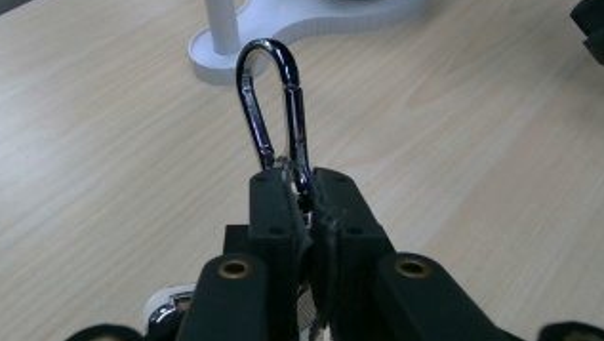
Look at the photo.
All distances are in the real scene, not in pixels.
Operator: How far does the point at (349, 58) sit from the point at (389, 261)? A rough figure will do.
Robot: 26 centimetres
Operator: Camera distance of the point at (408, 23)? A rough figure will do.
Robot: 34 centimetres
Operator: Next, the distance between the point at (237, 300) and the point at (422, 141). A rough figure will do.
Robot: 22 centimetres
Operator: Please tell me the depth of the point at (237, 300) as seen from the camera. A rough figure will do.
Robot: 6 centimetres
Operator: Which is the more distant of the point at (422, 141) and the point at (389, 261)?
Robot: the point at (422, 141)
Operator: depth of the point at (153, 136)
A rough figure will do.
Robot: 27 centimetres
